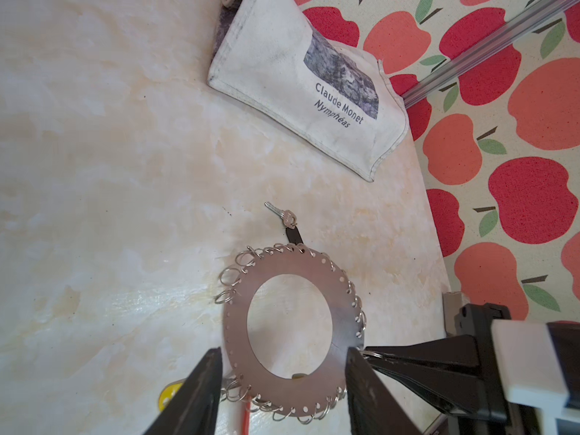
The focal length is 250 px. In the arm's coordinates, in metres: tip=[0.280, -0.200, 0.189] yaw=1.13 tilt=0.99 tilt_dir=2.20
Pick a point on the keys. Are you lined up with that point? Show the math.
Keys: at (286, 218)
Where the gripper would land if it went straight down: (166, 335)
Gap right in the picture ≈ 0.135 m
Gap up in the picture ≈ 0.135 m
Picture right, in the arm's axes = (cos(yaw), sin(yaw)) = (cos(1.13), sin(1.13)) = (0.427, 0.904)
Picture up, in the arm's axes = (-sin(yaw), cos(yaw)) = (-0.904, 0.427)
Move = gap right · picture right + gap up · picture up = 0.135 · (0.427, 0.904) + 0.135 · (-0.904, 0.427) = (-0.064, 0.180) m
New position = tip + move = (0.280, -0.200) + (-0.064, 0.180) = (0.216, -0.020) m
Distance to move = √((-0.064)² + 0.180²) = 0.191 m
Lined up (within 0.02 m)? 0.191 ≥ 0.02, so no
